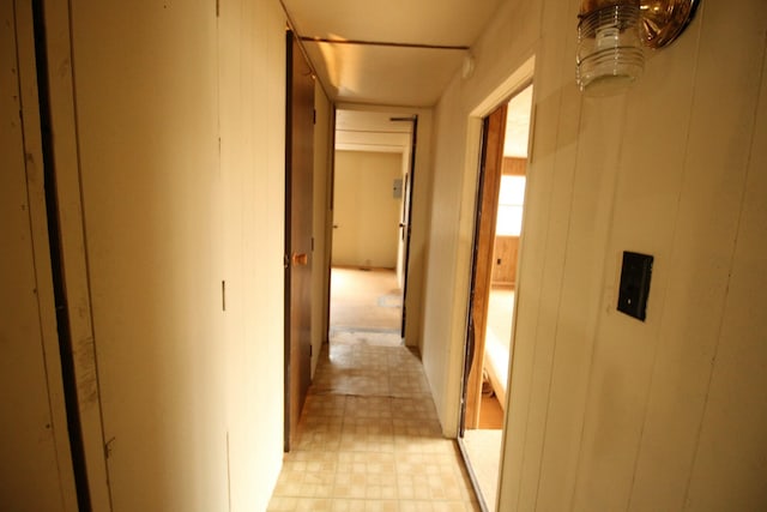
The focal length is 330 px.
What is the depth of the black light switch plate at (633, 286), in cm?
65.0
